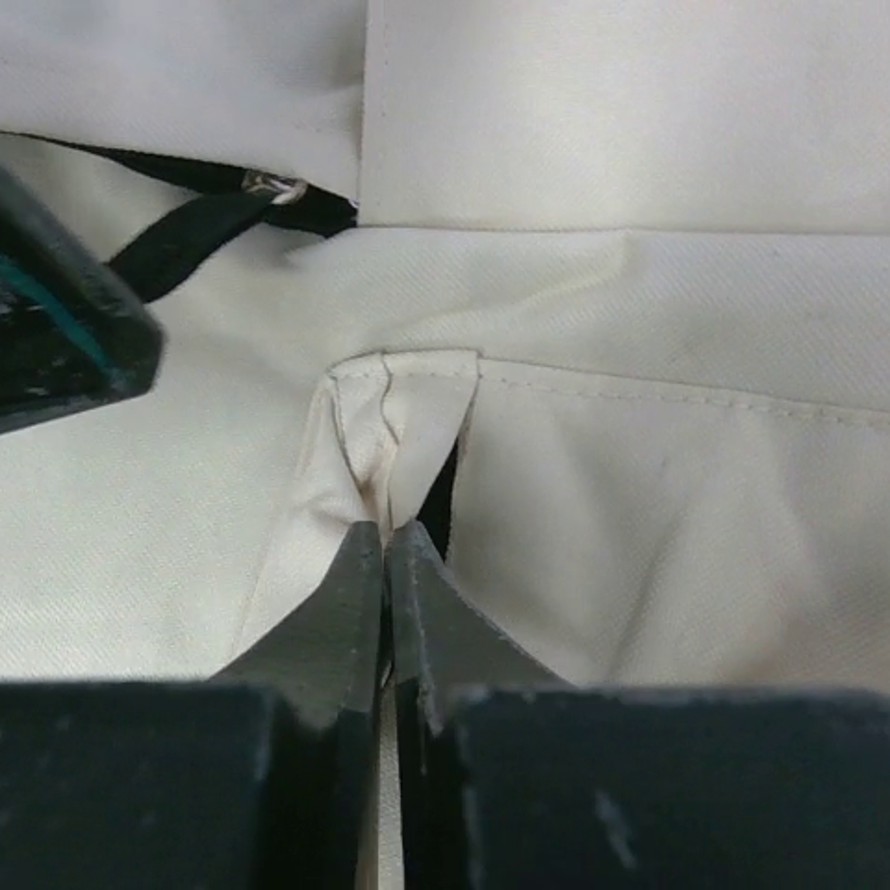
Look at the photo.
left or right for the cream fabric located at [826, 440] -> right
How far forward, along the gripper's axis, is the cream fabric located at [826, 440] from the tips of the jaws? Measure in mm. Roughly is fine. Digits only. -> 9
